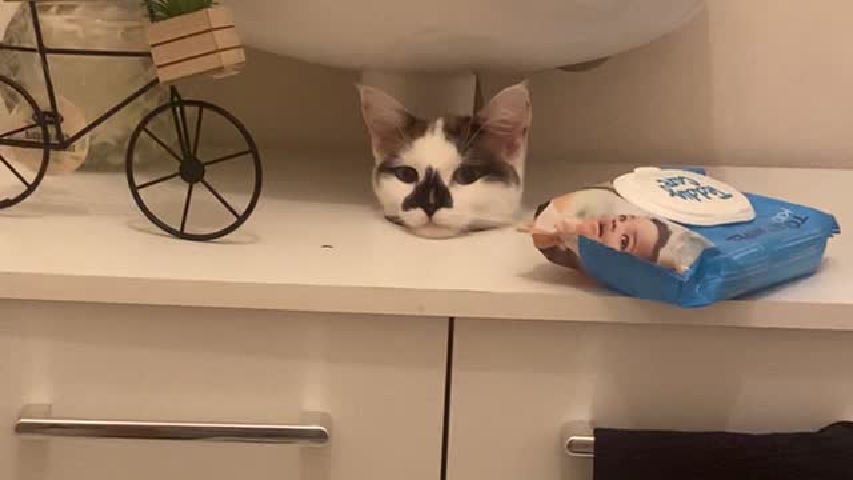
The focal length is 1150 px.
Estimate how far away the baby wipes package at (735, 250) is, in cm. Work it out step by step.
Opposite edges: (600, 283), (837, 220)
Physical size ≈ 17.1 cm
Apparent size = √((837 − 600)² + (283 − 220)²) = 245 px
Depth = focal length × physical size / apparent size = 1150 × 17.1 / 245 = 80.3 cm
